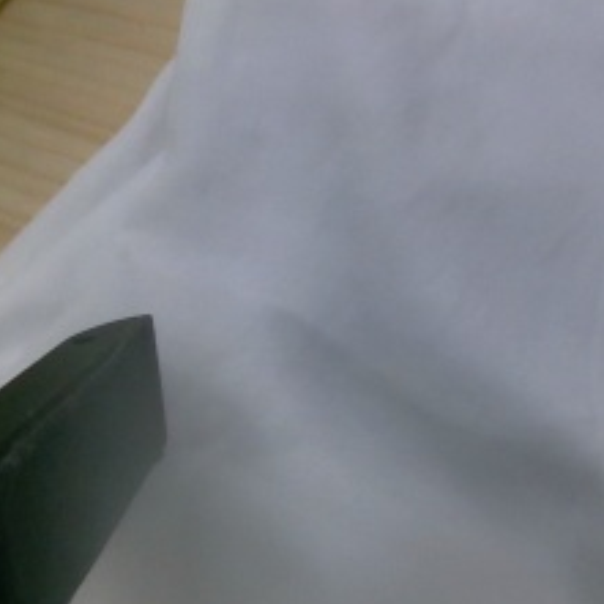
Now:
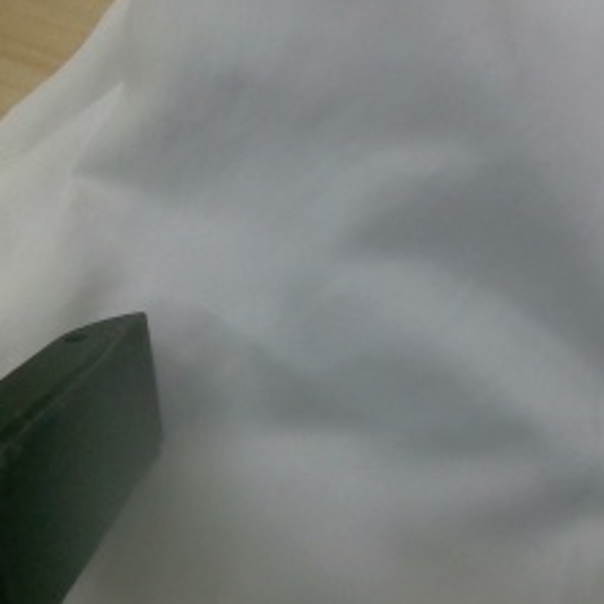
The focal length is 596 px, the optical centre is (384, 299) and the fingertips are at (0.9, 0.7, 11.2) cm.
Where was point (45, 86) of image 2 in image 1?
[98, 155]
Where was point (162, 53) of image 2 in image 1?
[194, 118]
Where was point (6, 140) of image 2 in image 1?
[68, 205]
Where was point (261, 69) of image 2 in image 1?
[277, 125]
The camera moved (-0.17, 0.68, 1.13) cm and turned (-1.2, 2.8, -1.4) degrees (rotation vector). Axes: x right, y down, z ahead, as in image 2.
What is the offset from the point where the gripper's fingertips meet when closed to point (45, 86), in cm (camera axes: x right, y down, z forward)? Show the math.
Same point in image 1: (98, 155)
Lens distortion: small
With the camera's turn undone = (98, 155) rotated by (1.2, -2.8, 1.4) degrees = (63, 130)
Shift in y = 130 − 86 = 44 px
Pixels from centre = 130 − 299 = -169 px
Depth = (focal length × move down − pixels from centre × move ahead) / shift = (596 × 0.68 − (-169) × 1.13) / 44 = (405.28 − (-190.97)) / 44 = 596.25 / 44 = 13.6 cm
Right of the camera = (x − centre x) × depth / focal length = (45 − 384) × 13.6 / 596 = -7.7 cm
Down from the camera = (y − centre y) × depth / focal length = (86 − 299) × 13.6 / 596 = -4.9 cm
From the fingertips = (right, down, depth) − fingertips = (-7.7, -4.9, 13.6) − (0.9, 0.7, 11.2) = (-8.6, -5.6, 2.4) cm
Would the fingertips close on that exact spot? no
